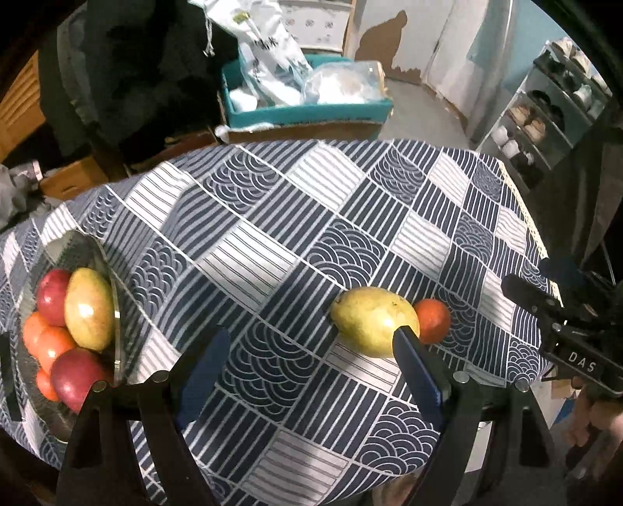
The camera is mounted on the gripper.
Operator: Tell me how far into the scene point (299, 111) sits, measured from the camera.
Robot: about 38.3 cm
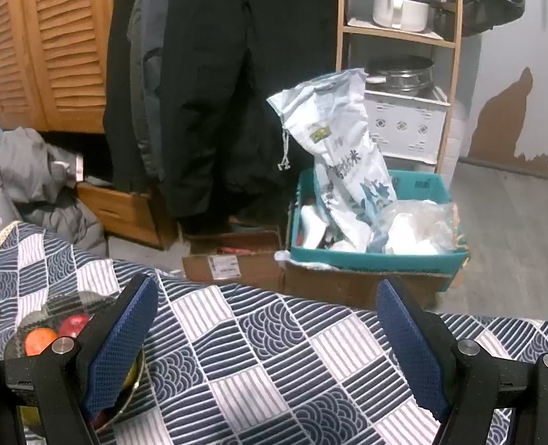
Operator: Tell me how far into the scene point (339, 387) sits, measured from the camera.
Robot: about 38.1 cm
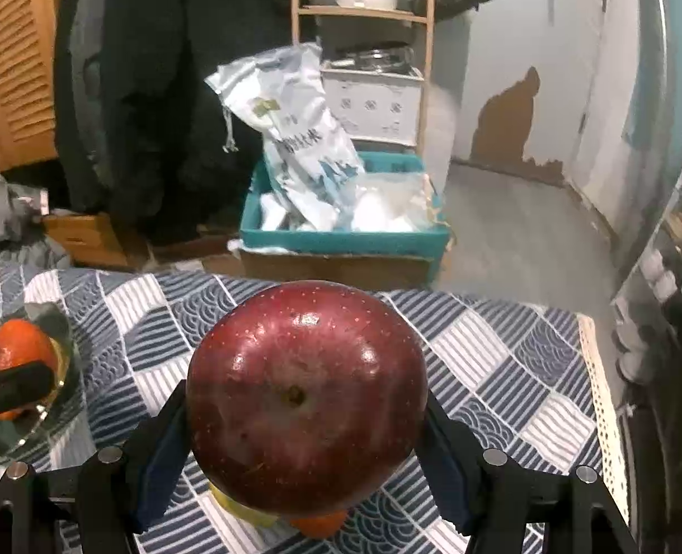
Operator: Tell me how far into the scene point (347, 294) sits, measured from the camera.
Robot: about 10.3 cm
